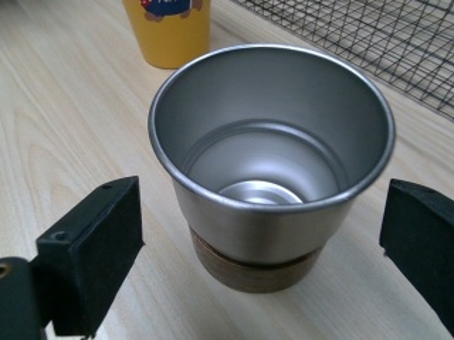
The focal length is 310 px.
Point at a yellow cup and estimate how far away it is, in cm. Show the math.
Location: (169, 21)
Edges: (135, 34), (209, 34)
Span in pixels = 209 - 135 = 74 px
Physical span ~ 5.8 cm
Depth = focal length * physical span / span in pixels = 310 * 5.8 / 74 = 24.3 cm
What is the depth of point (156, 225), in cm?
16.9
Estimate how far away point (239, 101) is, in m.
0.14
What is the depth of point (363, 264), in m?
0.15
